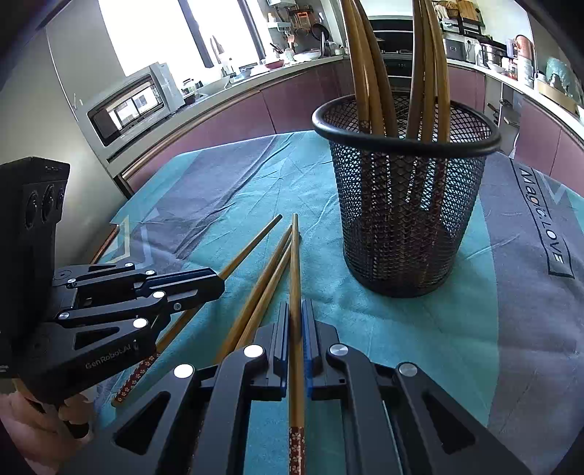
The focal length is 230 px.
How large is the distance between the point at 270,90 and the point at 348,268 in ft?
3.512

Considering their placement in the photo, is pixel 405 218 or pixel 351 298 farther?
pixel 351 298

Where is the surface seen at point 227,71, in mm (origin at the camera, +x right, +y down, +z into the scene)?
(-441, -1210, 1081)

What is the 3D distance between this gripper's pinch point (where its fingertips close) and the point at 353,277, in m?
0.043

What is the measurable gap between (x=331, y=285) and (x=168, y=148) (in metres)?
0.670

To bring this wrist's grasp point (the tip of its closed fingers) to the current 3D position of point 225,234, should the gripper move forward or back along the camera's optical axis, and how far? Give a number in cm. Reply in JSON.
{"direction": "forward", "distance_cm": 6.6}

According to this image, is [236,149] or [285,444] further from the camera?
[236,149]

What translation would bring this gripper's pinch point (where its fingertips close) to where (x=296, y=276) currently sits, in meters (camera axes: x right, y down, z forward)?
(0.001, -0.022, 0.007)

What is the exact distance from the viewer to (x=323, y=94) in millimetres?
1356

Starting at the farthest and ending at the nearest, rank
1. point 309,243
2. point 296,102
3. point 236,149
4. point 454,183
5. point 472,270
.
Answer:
point 296,102, point 236,149, point 309,243, point 472,270, point 454,183

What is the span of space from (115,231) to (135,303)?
0.289 meters

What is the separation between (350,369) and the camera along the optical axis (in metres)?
0.065

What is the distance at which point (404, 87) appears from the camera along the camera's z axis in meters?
1.449

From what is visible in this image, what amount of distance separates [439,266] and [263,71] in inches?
70.74

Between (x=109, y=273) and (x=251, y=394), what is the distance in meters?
0.128

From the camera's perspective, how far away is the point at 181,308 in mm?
113

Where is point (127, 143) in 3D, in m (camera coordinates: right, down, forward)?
(-0.595, -0.392, 0.567)

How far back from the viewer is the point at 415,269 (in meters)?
0.105

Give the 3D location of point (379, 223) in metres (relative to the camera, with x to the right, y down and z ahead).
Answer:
(0.038, -0.013, 0.094)

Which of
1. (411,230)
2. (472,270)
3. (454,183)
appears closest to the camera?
(454,183)

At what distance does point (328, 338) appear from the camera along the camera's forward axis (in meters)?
0.086

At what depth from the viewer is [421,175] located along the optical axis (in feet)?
0.224

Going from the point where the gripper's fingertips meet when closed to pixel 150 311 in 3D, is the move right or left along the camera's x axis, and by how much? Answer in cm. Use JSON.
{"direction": "left", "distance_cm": 7.0}

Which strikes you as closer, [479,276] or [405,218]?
[405,218]

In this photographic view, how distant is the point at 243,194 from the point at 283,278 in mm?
121

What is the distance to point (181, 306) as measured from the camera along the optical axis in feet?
0.371

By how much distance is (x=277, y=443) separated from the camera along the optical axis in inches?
3.31
